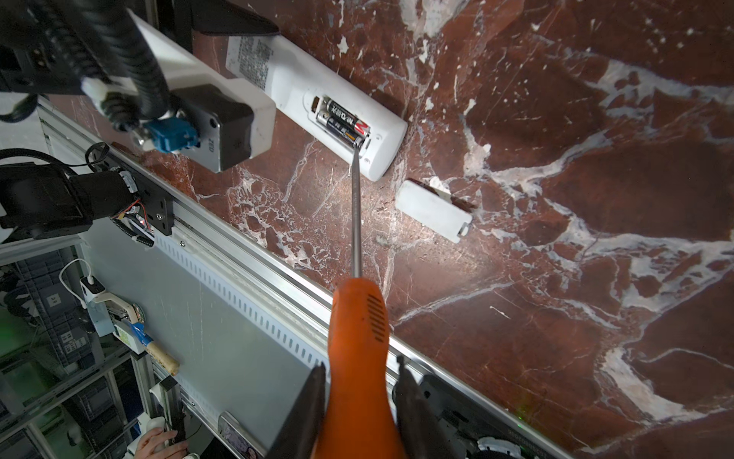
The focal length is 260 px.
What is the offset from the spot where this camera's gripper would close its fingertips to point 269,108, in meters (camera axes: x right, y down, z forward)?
(-0.048, -0.114, 0.049)

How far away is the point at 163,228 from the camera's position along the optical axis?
0.41 metres

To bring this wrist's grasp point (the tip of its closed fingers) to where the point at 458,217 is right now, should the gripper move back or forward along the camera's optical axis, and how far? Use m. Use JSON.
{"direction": "forward", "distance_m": 0.101}

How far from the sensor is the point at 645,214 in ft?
0.51

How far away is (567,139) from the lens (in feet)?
0.53

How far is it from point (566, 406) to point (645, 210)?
15.8 cm

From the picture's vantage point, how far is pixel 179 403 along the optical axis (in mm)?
677

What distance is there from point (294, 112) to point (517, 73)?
0.540 feet

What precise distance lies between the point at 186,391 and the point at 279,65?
0.72m

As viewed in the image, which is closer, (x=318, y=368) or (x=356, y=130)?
(x=318, y=368)

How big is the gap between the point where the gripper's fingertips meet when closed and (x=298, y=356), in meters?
0.30

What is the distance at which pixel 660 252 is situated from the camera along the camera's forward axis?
6.18 inches

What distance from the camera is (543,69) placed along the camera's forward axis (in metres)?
0.15

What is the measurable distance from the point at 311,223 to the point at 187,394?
64.2 centimetres

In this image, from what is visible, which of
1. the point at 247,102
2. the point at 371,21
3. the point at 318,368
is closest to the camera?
the point at 318,368

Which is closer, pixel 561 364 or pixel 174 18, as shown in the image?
pixel 174 18

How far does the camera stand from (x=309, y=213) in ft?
0.90

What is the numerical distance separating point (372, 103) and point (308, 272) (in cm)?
18.7

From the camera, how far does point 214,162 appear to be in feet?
0.46

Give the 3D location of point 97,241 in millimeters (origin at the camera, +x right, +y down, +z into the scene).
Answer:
(-588, 21, 583)

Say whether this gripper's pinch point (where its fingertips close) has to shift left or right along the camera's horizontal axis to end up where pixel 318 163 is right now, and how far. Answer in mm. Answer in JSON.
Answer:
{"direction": "left", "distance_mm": 37}

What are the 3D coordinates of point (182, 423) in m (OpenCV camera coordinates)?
(-0.495, 0.507, 0.731)

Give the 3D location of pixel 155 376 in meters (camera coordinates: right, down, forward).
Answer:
(-0.561, 0.376, 0.717)

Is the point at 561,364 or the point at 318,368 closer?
the point at 318,368

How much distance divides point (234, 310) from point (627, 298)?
0.44 m

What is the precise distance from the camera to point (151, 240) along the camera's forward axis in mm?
461

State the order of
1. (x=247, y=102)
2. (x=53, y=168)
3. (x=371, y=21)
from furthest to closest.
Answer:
(x=53, y=168) > (x=371, y=21) > (x=247, y=102)
